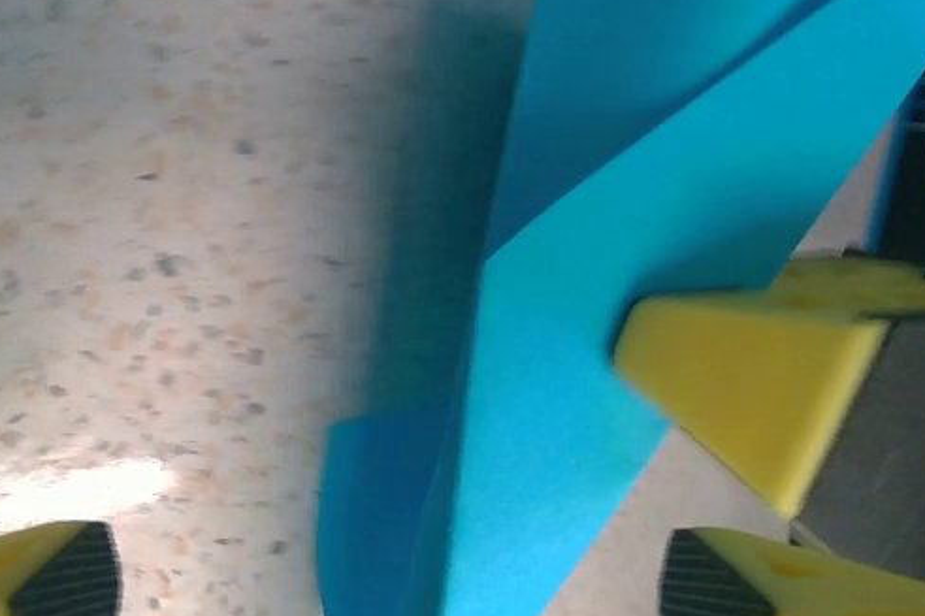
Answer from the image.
<question>Wrist camera view: which way, up or down, to aim the gripper at the teal paper at (703, 93)? Reply in plain English.</question>
<answer>As shown by the wrist cam, the gripper reaches the teal paper at (703, 93) in aim by moving up.</answer>
<question>Exercise: find the lateral displacement from the fingertips to the teal paper at (703, 93). Reply in plain English.</question>
<answer>Laterally, the teal paper at (703, 93) lies away from the gripper tips by 5.3cm to the right.</answer>
<question>Give the depth of the teal paper at (703, 93) relative to the camera. Reply in plain English.</question>
<answer>From the viewpoint of this photo, the teal paper at (703, 93) is 12.5cm away.</answer>
